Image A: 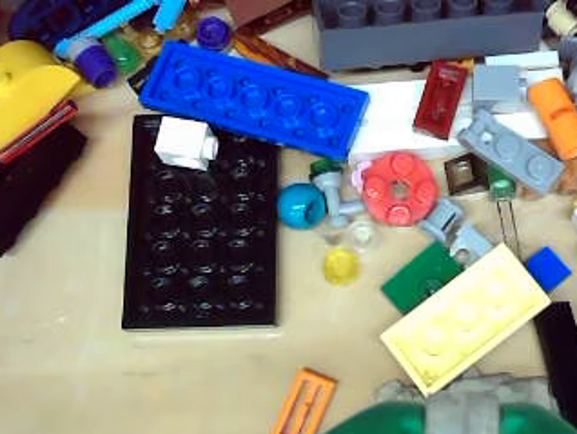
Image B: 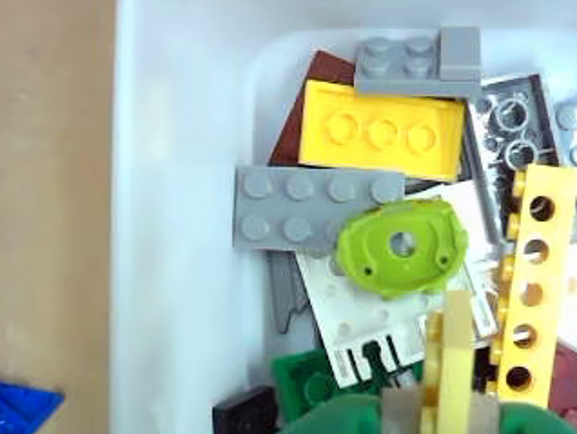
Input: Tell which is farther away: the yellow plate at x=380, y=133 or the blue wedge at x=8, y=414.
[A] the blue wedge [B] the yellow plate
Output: A
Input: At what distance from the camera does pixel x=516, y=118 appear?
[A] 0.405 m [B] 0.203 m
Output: B
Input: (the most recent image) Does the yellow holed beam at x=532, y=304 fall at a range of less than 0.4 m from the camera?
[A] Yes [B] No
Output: A
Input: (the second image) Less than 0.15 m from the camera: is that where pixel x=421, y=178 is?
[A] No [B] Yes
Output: A
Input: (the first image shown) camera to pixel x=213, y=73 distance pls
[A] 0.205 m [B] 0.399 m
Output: A
